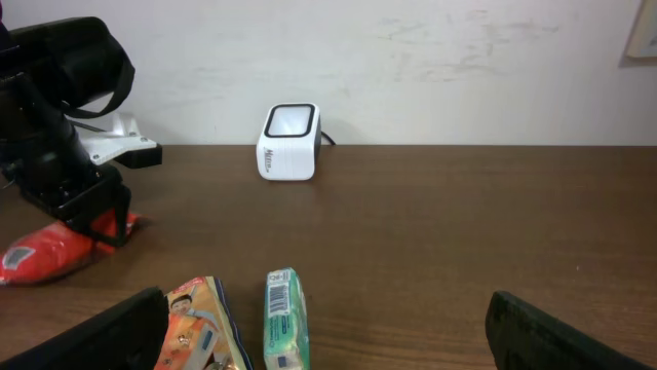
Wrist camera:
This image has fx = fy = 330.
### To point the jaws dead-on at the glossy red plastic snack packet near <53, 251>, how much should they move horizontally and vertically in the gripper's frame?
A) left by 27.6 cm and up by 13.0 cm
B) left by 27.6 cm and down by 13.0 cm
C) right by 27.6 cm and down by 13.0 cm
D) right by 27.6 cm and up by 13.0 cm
B

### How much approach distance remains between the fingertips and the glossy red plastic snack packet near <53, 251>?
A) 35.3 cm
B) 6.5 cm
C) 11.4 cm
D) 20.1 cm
D

